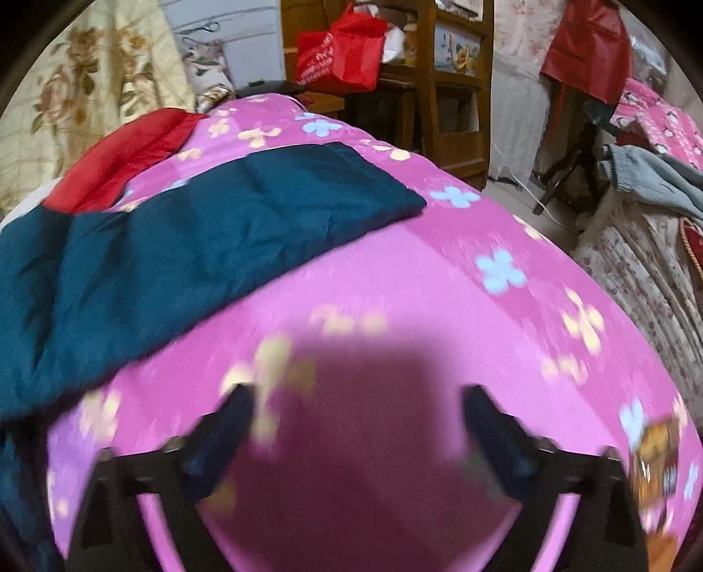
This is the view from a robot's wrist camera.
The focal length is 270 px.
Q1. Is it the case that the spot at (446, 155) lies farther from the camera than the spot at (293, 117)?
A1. yes

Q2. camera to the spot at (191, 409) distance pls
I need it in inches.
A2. 4.4 in

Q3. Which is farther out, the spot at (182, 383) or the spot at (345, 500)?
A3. the spot at (182, 383)

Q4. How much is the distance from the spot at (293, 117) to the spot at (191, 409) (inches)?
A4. 15.6 in

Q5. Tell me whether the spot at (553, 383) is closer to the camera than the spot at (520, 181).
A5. yes

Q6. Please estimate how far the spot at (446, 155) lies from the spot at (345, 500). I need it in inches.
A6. 36.9 in

